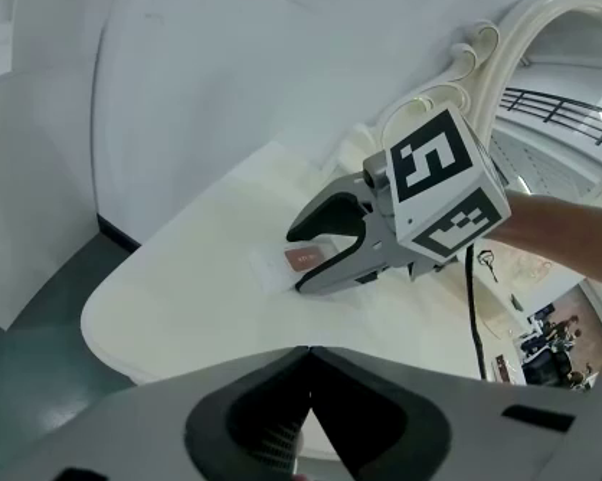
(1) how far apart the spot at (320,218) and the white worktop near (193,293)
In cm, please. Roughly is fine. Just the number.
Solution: 15
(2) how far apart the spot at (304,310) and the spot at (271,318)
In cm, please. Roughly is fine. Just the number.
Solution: 4
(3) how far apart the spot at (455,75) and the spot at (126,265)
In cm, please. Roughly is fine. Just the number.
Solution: 51
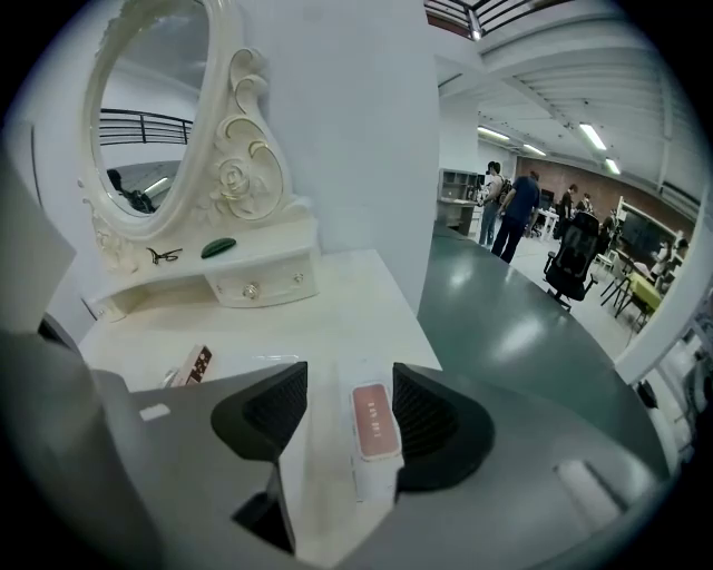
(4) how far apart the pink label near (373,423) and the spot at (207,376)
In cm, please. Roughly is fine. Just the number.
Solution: 19
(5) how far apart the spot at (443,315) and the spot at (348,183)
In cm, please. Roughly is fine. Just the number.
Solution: 128
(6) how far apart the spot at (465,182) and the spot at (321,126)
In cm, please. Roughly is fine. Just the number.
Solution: 386
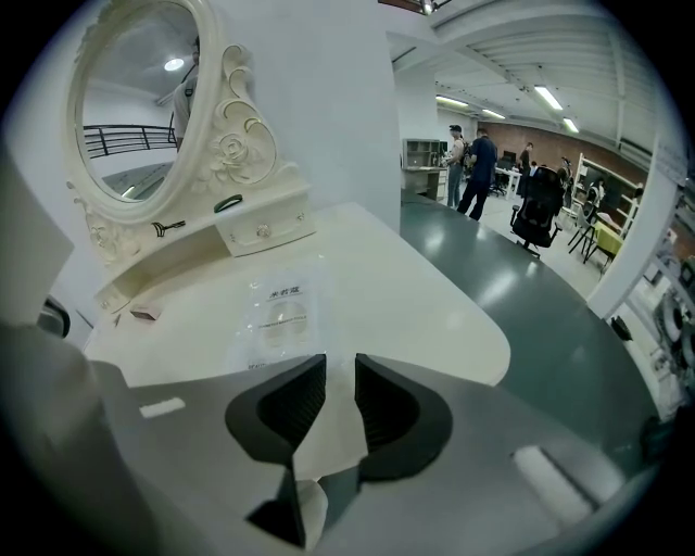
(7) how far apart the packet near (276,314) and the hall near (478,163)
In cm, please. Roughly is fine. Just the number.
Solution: 284
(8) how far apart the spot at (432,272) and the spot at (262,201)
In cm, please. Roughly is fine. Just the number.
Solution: 26
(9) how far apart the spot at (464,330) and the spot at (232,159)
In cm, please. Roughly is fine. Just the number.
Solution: 45
